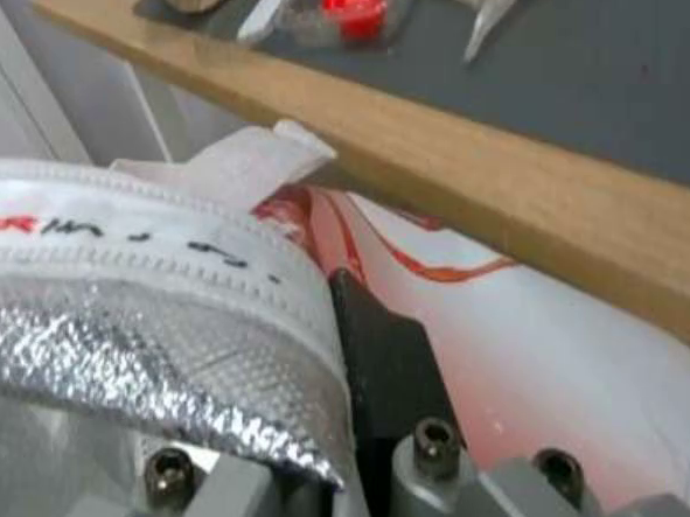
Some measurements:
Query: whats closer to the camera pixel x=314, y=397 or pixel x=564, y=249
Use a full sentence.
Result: Comparing pixel x=314, y=397 and pixel x=564, y=249, the smaller distance from the camera belongs to pixel x=314, y=397.
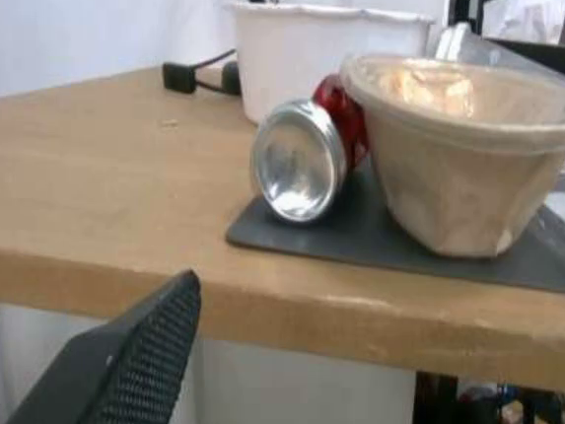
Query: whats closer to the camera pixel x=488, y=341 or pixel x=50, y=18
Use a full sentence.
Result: Comparing pixel x=488, y=341 and pixel x=50, y=18, the smaller distance from the camera belongs to pixel x=488, y=341.
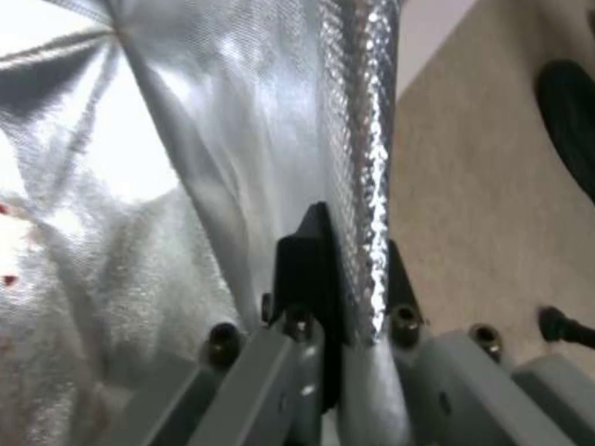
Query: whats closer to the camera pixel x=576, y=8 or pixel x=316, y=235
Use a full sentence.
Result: Comparing pixel x=576, y=8 and pixel x=316, y=235, the smaller distance from the camera belongs to pixel x=316, y=235.
